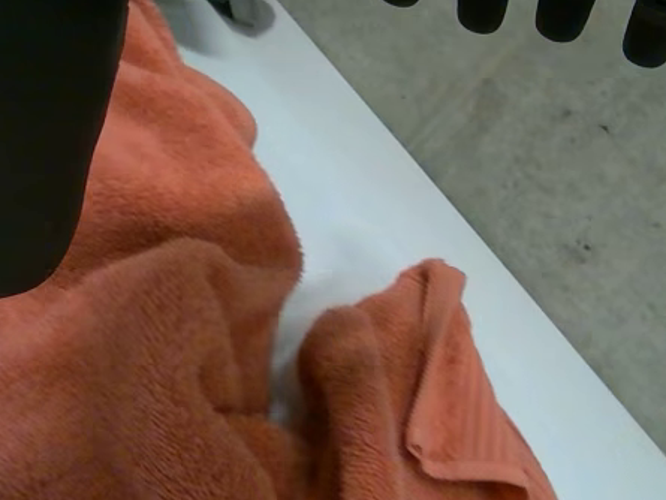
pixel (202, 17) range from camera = 605 mm
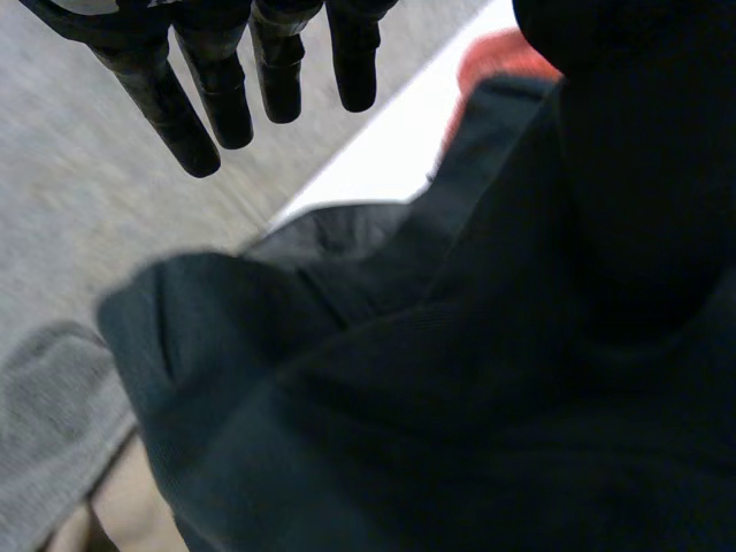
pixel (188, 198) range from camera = 577 mm
